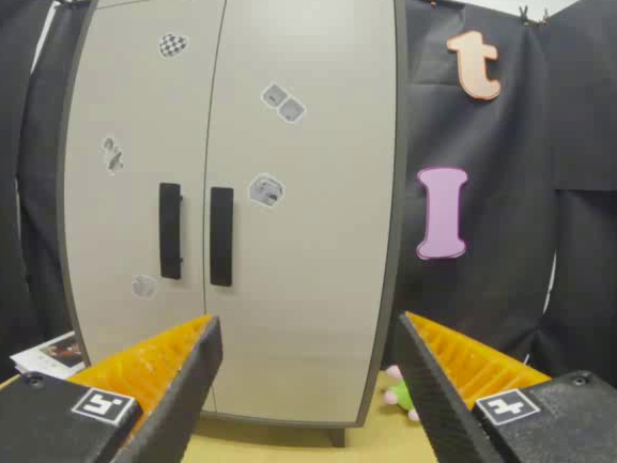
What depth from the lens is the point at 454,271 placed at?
3.418 ft

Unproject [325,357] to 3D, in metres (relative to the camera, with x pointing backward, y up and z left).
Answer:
(-0.492, -0.220, -0.026)

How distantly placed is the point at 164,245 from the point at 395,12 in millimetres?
508

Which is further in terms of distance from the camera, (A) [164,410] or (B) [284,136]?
(B) [284,136]

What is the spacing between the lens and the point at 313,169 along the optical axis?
0.435 metres

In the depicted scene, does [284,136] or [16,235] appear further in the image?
[16,235]

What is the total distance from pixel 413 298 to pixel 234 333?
738 millimetres

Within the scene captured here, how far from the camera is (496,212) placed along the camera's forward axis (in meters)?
0.997

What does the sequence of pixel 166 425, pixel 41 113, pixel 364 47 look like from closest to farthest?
pixel 166 425, pixel 364 47, pixel 41 113

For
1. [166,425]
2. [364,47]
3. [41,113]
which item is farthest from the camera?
[41,113]

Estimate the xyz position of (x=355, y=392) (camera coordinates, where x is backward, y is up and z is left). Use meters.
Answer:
(-0.507, -0.305, -0.076)

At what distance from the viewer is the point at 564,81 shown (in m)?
0.713

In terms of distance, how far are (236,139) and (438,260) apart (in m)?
0.837

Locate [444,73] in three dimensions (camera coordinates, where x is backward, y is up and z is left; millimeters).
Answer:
(-956, 578, -456)

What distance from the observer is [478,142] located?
0.977m

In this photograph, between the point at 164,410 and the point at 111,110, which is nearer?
the point at 164,410

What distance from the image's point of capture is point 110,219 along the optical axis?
461 mm

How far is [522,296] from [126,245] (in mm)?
1089

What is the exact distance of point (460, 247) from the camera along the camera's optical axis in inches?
40.47

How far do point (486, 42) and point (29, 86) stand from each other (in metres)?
1.681

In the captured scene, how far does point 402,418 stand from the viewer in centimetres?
63.6

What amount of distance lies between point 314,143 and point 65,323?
119.9 cm

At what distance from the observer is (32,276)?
3.169 feet
